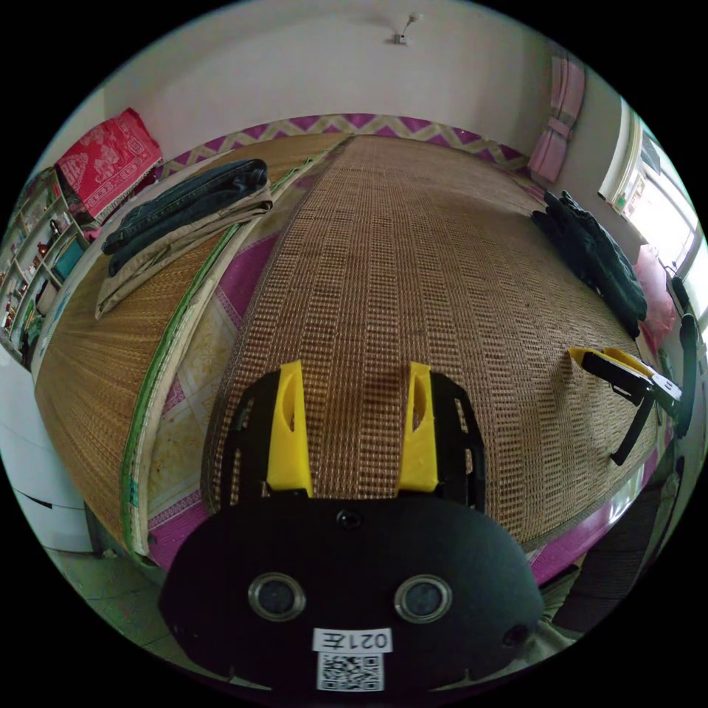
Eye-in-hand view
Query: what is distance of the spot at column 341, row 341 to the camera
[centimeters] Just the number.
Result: 23.2
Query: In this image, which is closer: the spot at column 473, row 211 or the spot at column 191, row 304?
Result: spot at column 191, row 304
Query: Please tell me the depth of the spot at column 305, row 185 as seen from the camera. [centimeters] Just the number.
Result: 46.5
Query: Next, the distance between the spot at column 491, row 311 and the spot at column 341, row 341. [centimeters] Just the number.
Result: 22.1
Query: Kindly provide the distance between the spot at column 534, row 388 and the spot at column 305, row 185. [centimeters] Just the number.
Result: 70.6
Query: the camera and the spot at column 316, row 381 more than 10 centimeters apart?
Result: Yes.
